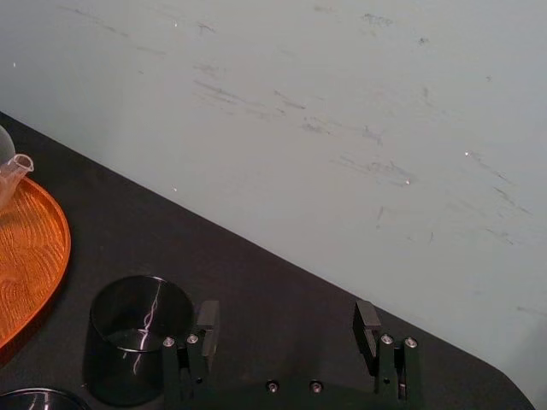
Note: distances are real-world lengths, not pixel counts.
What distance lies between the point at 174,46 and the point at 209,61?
0.159 ft

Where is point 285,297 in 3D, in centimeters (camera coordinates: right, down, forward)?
(1.2, 9.8, 37.6)

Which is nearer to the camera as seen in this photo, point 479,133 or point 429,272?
point 479,133

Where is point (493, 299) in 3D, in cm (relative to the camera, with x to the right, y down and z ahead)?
(25.4, 10.4, 38.8)

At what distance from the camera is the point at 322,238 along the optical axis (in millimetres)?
425

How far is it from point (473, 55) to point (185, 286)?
358mm

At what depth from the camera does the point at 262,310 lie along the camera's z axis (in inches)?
13.62

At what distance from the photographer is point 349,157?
1.258ft

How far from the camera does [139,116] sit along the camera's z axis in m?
0.447

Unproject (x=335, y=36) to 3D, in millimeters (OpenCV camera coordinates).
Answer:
(62, -180, 346)

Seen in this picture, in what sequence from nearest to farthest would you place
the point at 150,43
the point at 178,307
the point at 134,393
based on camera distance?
the point at 134,393, the point at 178,307, the point at 150,43

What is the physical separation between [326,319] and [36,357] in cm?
26.2

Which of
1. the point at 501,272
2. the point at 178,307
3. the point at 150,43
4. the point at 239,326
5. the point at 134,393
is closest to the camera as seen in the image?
the point at 134,393

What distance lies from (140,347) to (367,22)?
1.190 feet

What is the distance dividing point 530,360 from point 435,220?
209 mm

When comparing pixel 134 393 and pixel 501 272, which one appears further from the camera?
pixel 501 272

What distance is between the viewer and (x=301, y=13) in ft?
1.142

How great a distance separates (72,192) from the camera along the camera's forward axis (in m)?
0.402

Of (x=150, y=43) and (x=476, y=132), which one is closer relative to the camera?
(x=476, y=132)

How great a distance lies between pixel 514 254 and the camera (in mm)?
366

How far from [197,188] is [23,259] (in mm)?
214

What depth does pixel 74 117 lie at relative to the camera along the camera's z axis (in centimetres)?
47.9

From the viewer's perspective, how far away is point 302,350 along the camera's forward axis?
31.8 centimetres
